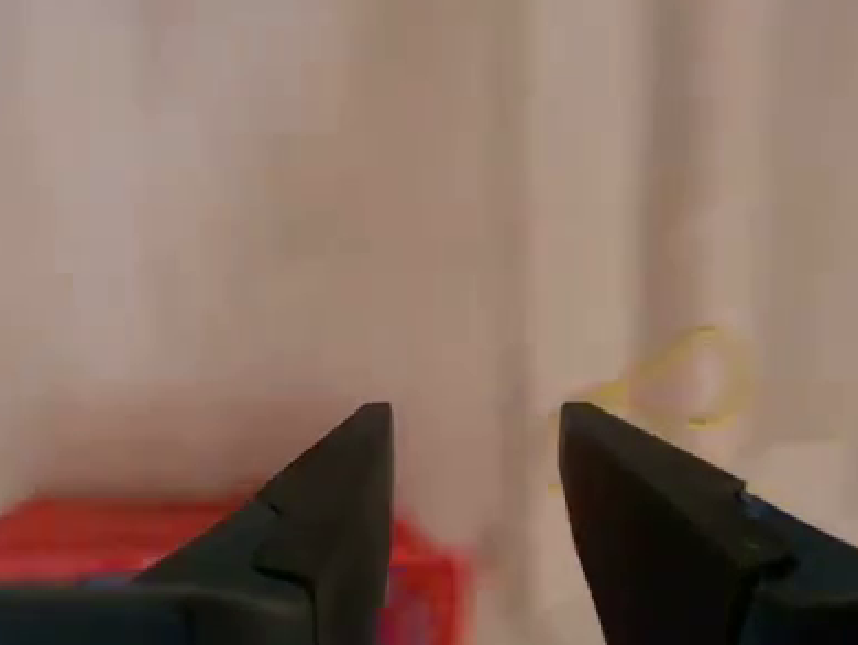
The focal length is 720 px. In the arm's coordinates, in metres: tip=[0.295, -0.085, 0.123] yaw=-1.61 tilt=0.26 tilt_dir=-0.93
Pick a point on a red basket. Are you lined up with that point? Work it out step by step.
Red basket: pixel (62, 538)
Going straight down, the gripper lands at: (366, 310)
Gap right in the picture ≈ -0.091 m
Gap up in the picture ≈ -0.057 m
Picture right, in the arm's axes = (cos(yaw), sin(yaw)) = (cos(-1.61), sin(-1.61)) = (-0.039, -0.999)
Picture up, in the arm's axes = (-sin(yaw), cos(yaw)) = (0.999, -0.039)
Move = gap right × picture right + gap up × picture up = -0.091 × (-0.039, -0.999) + (-0.057) × (0.999, -0.039) = (-0.053, 0.093) m
Target = tip + move = (0.295, -0.085) + (-0.053, 0.093) = (0.242, 0.008) m
Distance to move = √((-0.053)² + 0.093²) = 0.107 m
Lined up (within 0.02 m)? 0.107 ≥ 0.02, so no
